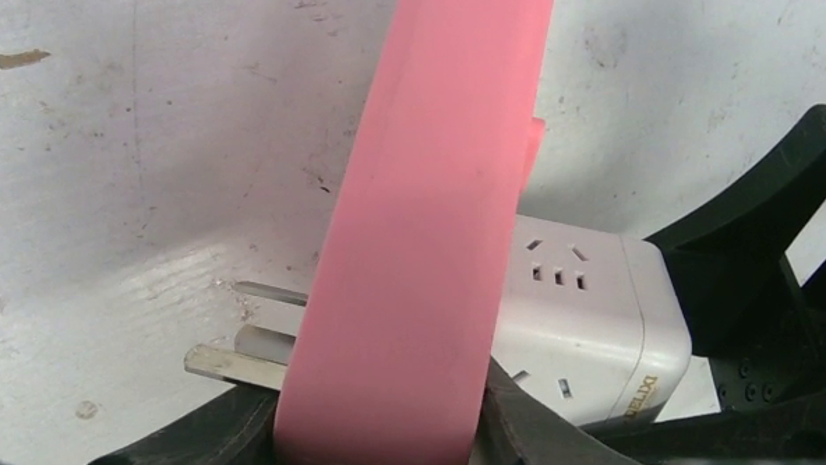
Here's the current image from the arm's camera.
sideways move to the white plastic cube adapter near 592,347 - 2.1 inches to the right
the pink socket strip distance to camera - 3.8 inches
